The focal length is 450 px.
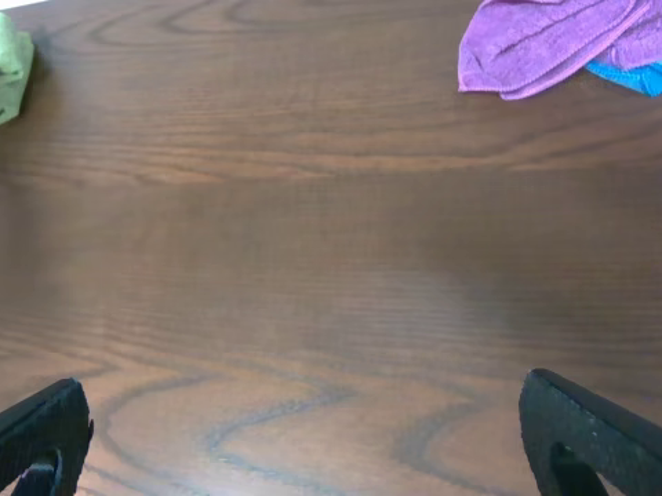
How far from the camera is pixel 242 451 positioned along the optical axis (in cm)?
31.0

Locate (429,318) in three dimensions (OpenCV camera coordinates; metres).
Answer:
(0.069, 0.051, 0.326)

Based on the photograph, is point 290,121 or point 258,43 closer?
point 290,121

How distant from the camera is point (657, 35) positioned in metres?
0.369

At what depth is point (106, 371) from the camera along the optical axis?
0.356 m

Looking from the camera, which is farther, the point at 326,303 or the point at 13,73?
the point at 13,73

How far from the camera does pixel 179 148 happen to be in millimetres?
449

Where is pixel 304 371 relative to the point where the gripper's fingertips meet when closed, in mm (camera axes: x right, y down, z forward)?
(-12, 55, 231)

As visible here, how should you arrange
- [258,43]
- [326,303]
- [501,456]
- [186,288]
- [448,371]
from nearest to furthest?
[501,456]
[448,371]
[326,303]
[186,288]
[258,43]

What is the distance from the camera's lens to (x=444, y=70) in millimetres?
420

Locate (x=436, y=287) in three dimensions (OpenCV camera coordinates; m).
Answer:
(0.076, 0.029, 0.335)

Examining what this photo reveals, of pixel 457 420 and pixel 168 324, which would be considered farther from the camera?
pixel 168 324

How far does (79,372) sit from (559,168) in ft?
1.381

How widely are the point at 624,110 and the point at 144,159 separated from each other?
433 millimetres

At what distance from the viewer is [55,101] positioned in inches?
20.75

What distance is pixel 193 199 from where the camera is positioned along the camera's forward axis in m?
0.416

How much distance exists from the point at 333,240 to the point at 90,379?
0.232 meters

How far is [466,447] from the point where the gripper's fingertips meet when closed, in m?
0.231

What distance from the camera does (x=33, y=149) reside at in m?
0.496

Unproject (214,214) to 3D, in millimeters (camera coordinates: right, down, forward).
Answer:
(-107, -31, 403)

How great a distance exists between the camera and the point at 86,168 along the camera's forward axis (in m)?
0.464

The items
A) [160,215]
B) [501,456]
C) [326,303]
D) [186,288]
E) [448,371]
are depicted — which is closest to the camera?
[501,456]

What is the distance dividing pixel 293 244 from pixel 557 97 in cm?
25.1

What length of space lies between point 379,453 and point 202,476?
0.126m

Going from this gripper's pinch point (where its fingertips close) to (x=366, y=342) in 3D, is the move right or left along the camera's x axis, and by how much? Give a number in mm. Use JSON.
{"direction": "right", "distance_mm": 33}

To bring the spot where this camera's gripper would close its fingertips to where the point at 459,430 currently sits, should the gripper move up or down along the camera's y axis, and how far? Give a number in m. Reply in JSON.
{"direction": "down", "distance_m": 0.082}

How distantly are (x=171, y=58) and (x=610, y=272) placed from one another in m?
0.489
